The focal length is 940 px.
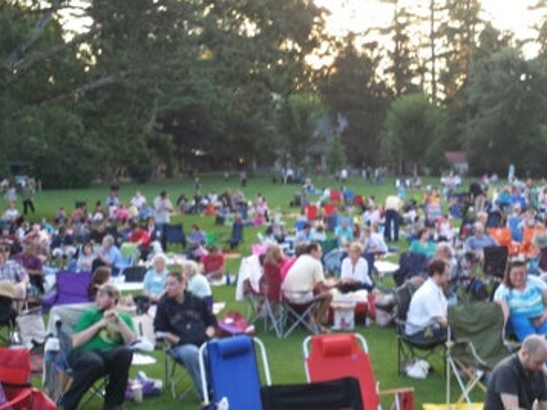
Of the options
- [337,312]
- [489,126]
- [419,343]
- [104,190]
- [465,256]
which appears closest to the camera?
[419,343]

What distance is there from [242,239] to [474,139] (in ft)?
149

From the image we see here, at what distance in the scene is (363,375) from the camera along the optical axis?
6970mm

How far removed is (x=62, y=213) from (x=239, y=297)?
52.5 ft

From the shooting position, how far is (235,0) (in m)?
22.8

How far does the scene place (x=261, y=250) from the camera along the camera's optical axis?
14.7 metres

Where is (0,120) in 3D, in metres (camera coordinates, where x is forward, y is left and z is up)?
(21.63, 6.23, 1.94)

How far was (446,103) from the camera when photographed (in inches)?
3038

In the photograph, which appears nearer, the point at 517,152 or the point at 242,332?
the point at 242,332

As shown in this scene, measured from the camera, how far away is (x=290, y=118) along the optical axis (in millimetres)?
64491

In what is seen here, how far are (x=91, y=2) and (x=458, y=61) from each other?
6015 cm

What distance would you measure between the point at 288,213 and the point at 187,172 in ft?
139

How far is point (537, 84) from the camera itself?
211 feet

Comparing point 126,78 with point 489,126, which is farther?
point 489,126

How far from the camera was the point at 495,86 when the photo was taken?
64.6 metres

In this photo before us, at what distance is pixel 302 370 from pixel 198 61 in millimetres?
15623

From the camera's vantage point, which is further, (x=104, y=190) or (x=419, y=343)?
(x=104, y=190)

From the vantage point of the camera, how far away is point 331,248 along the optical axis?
53.1 ft

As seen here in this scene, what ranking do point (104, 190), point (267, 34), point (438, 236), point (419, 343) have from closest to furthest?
point (419, 343) → point (438, 236) → point (267, 34) → point (104, 190)

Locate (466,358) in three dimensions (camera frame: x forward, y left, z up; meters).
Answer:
(7.52, -1.55, -1.24)

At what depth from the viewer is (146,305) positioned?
9.92m

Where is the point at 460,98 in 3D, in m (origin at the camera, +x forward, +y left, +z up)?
(73.47, -14.68, 8.36)

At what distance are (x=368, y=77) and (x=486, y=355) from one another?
7234 centimetres
